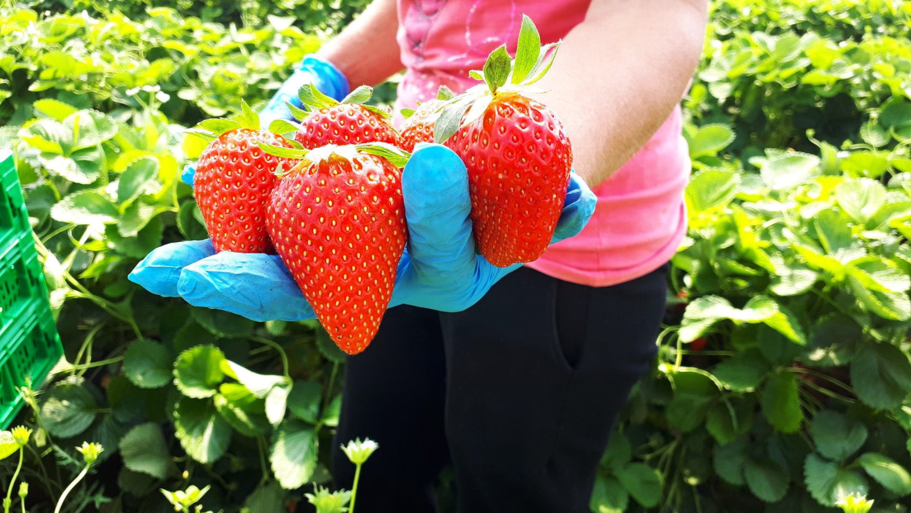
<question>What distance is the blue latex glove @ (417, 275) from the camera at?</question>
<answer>Its depth is about 37.6 cm.</answer>
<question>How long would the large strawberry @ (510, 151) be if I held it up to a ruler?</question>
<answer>Roughly 8.6 cm at its longest.</answer>
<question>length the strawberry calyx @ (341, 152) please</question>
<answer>I'd put the strawberry calyx @ (341, 152) at 5.4 cm.</answer>
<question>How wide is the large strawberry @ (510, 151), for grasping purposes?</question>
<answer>Roughly 4.6 cm.</answer>
